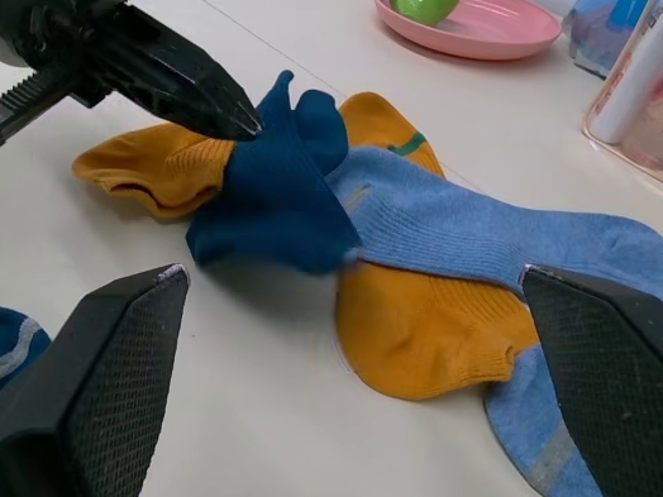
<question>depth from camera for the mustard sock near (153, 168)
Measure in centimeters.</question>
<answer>27.6 cm</answer>
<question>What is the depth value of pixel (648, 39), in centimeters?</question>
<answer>34.3 cm</answer>
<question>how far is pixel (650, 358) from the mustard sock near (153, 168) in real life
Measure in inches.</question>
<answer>10.2 in</answer>
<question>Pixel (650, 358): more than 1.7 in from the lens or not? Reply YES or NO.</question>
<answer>YES</answer>
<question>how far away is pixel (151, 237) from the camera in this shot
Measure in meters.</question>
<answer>0.247 m</answer>
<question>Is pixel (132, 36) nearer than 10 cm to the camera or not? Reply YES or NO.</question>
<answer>NO</answer>
